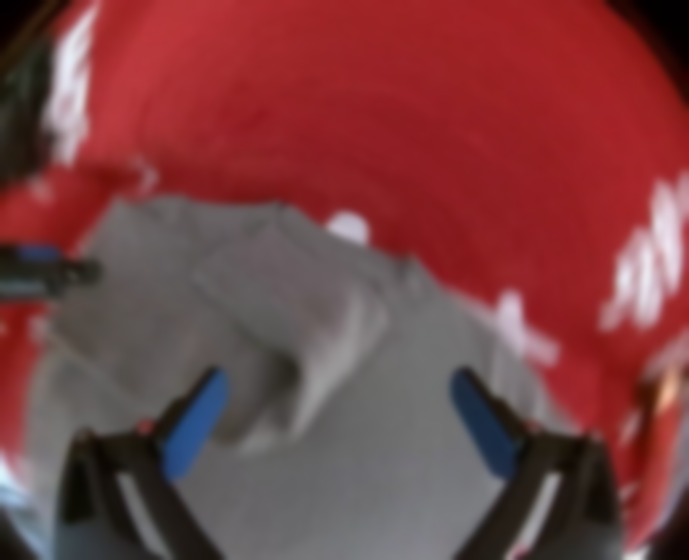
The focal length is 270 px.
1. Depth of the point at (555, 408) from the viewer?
The camera is 23.2cm from the point at (555, 408).
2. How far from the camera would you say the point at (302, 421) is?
Around 16.9cm.
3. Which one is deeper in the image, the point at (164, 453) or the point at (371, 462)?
the point at (371, 462)
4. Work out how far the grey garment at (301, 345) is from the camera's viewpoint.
It's about 18.7cm away.
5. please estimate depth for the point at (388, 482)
I'd say 16.1cm.
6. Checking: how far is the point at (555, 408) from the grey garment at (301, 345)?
Roughly 32.7cm.
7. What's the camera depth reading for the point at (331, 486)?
Close to 15.4cm.
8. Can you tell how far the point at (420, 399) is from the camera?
Maybe 19.3cm.
